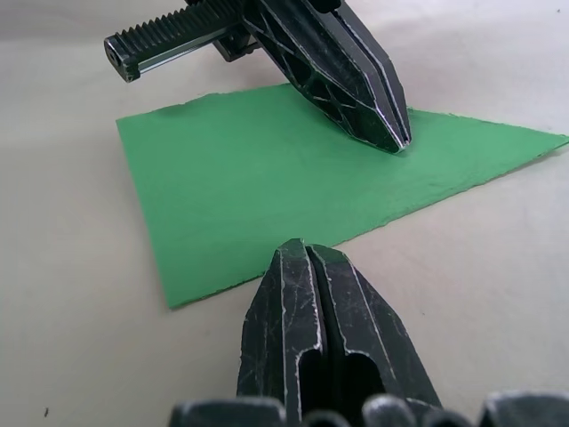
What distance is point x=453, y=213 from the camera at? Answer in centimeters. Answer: The depth is 11.5 centimeters.
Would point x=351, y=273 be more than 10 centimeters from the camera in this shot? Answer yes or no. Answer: No.
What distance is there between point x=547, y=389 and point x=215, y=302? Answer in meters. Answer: Approximately 0.090 meters.
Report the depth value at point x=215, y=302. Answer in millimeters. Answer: I'd estimate 103 millimeters.
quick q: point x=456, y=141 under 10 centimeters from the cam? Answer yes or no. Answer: No.
